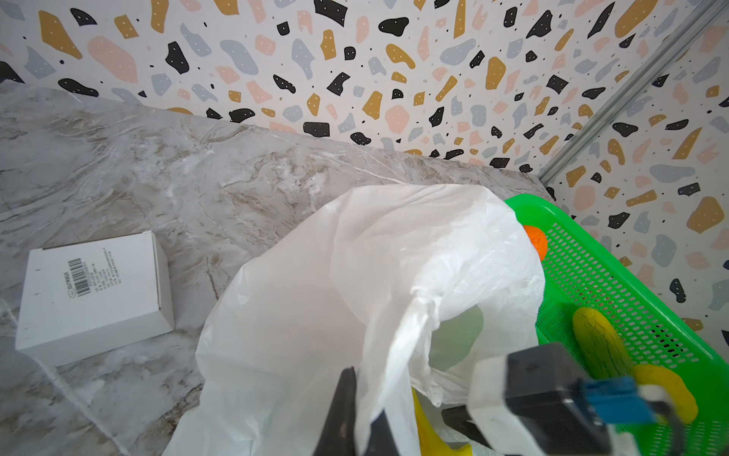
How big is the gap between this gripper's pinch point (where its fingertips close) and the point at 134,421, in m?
0.259

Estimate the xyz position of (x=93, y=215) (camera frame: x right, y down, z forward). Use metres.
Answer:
(-0.332, -0.030, 0.318)

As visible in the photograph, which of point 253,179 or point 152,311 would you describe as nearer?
point 152,311

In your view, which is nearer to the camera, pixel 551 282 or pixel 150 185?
pixel 150 185

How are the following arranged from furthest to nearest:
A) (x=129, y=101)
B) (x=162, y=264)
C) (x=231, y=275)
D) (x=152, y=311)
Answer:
(x=129, y=101) → (x=231, y=275) → (x=162, y=264) → (x=152, y=311)

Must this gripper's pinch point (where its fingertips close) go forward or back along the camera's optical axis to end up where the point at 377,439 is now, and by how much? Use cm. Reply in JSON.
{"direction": "back", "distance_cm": 3.2}

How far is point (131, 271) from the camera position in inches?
9.74

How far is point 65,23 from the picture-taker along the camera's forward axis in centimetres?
36.6

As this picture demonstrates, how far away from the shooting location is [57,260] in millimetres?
235

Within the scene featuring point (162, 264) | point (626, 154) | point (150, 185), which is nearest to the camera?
point (162, 264)

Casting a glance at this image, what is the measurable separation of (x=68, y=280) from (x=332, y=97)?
1.499 feet

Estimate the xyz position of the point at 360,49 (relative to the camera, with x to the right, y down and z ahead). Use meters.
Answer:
(0.001, -0.316, 0.452)

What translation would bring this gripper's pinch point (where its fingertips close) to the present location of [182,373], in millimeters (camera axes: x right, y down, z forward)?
(-177, 73, 161)

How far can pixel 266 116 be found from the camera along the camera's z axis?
513mm

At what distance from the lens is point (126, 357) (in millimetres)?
250

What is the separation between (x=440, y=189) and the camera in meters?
0.167

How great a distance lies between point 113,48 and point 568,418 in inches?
26.04

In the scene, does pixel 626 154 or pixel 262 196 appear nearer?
pixel 262 196

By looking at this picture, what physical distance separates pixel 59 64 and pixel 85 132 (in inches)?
4.78

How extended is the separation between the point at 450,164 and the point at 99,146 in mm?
657

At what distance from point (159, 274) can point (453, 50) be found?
0.567 metres

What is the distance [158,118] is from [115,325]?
36.7cm

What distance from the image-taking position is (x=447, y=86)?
0.525 metres

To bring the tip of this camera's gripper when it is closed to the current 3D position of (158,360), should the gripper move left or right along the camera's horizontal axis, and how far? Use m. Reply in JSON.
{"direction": "left", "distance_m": 0.200}

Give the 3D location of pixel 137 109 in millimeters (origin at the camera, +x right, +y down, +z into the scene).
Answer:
(-380, -210, 437)

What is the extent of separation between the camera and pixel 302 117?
52.8cm

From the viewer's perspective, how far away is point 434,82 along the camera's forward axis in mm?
516
